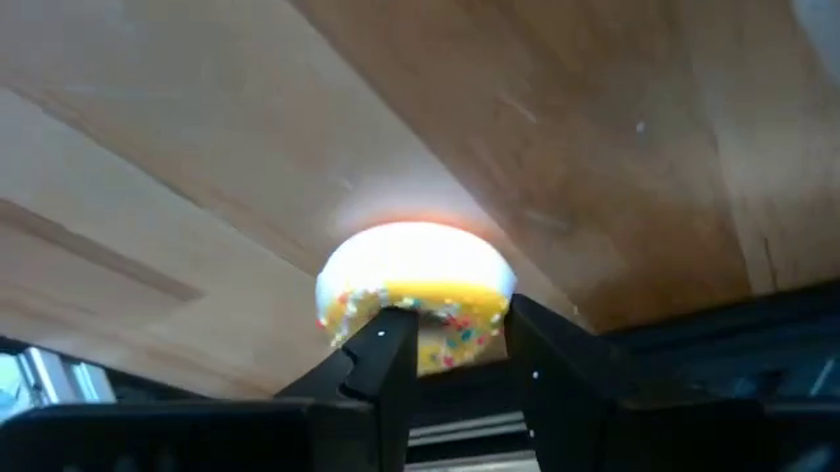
Input: How far does the yellow-iced donut sit from the gripper fingertips, in centimetres?
Output: Roughly 2.3 cm
